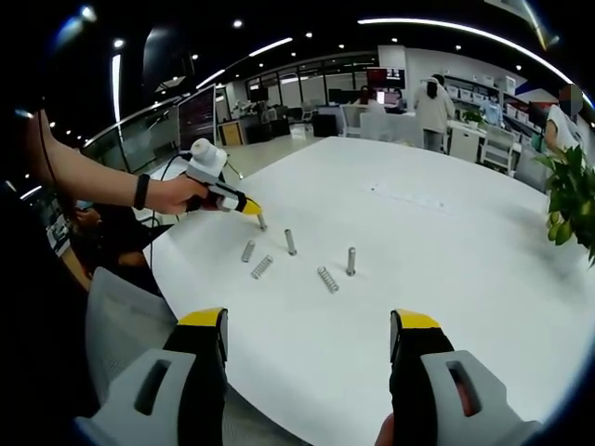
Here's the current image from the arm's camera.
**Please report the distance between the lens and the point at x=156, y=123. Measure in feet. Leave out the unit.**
13.0

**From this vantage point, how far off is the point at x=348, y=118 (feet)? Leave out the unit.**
6.9

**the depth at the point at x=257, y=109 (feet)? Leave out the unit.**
14.6

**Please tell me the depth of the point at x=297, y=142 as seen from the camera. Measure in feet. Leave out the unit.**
13.7

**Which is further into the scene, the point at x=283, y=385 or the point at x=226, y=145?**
point at x=226, y=145

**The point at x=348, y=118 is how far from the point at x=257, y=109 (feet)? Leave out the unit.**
11.4

